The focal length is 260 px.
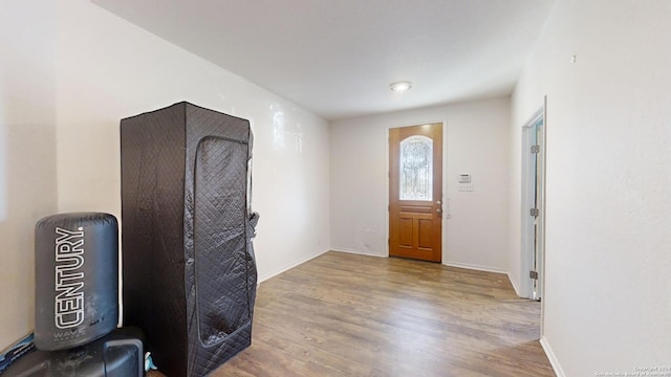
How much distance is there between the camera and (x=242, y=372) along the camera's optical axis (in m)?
1.83

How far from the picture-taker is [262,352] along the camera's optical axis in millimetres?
2039

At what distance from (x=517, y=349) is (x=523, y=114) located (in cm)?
225

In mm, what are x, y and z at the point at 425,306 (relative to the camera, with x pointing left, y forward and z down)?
(-940, 2771, 1236)

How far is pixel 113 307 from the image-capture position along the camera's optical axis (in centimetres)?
149

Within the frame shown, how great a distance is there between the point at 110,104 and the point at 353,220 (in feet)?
12.5

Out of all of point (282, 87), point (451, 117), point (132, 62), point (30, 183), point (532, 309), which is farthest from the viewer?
point (451, 117)

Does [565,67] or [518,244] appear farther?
[518,244]

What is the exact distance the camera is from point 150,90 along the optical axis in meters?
2.24

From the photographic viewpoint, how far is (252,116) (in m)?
3.31

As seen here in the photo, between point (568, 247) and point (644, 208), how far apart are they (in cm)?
77

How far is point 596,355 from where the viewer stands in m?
1.27

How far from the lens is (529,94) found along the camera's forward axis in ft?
8.32

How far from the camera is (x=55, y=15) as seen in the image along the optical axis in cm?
170

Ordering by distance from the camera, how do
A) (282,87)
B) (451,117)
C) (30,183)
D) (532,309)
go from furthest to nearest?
(451,117)
(282,87)
(532,309)
(30,183)

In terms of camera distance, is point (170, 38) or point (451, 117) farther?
point (451, 117)

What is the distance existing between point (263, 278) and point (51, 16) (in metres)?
3.07

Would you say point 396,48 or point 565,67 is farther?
point 396,48

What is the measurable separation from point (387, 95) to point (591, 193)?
275 cm

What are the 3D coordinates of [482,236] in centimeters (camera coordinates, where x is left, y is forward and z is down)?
(-219, 393, 71)

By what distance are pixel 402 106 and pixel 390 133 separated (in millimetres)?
535

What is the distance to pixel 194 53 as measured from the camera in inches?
101

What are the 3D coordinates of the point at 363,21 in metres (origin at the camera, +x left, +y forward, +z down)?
(-0.21, 2.01, -1.27)
